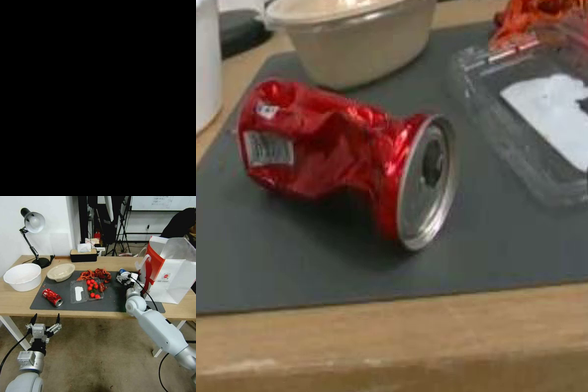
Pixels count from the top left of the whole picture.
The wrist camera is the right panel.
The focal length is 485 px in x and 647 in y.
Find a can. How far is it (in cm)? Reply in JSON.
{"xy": [346, 153], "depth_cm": 24.8}
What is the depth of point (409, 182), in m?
0.220
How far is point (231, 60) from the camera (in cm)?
62.0
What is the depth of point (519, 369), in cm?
18.0
